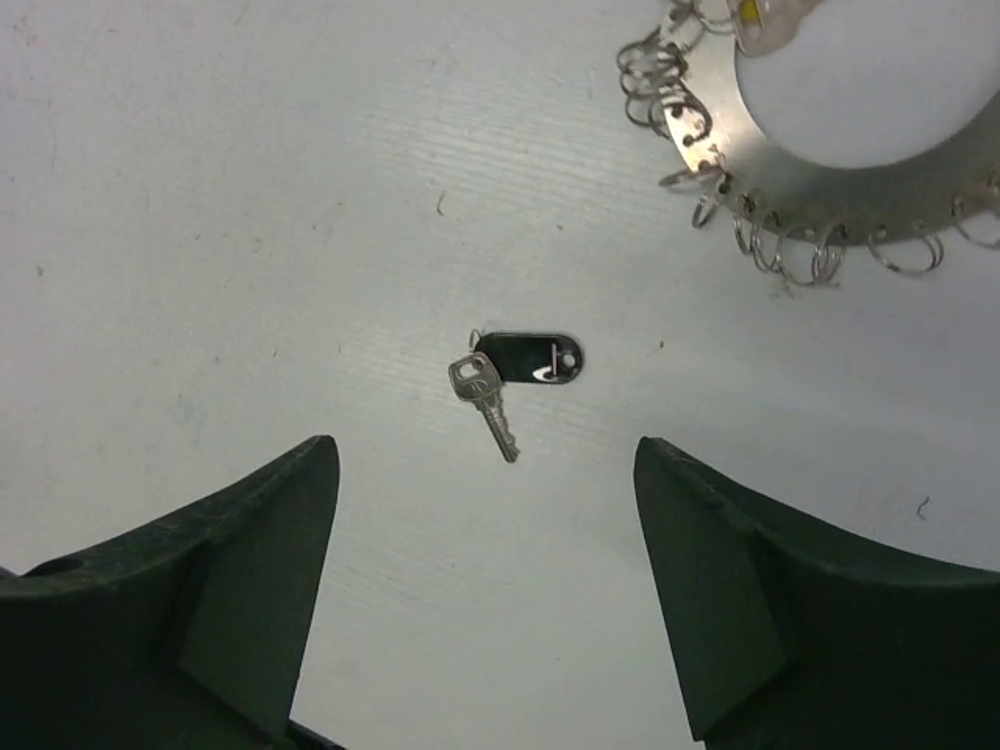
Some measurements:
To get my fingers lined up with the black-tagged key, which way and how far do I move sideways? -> Right 15 mm.
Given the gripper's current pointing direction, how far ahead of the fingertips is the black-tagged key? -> 95 mm.
